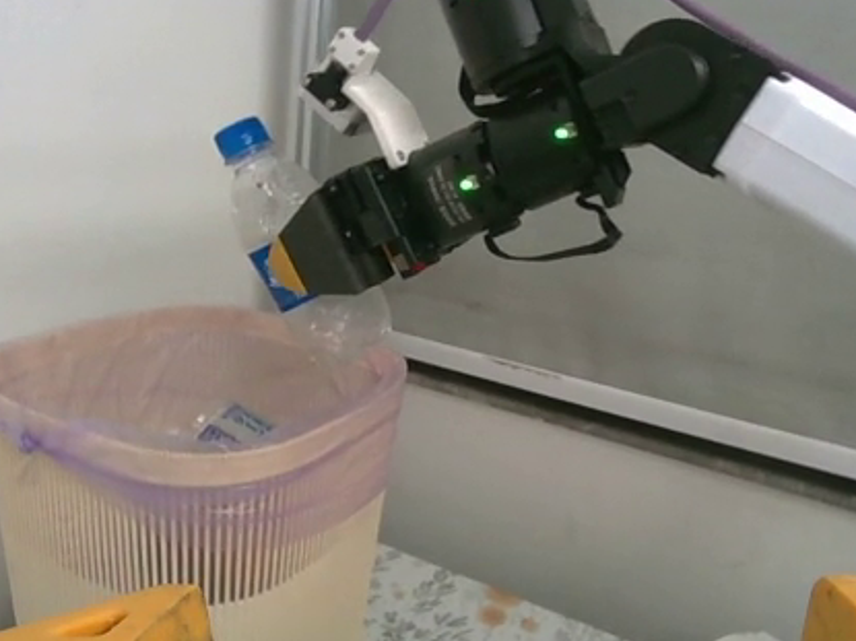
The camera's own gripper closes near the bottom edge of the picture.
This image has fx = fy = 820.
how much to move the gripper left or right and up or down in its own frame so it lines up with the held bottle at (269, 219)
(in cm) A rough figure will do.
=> Aligning the claw with the held bottle at (269, 219) in the tool frame takes 14 cm to the left and 8 cm down.
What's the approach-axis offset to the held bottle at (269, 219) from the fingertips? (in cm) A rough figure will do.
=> Looks like 39 cm.
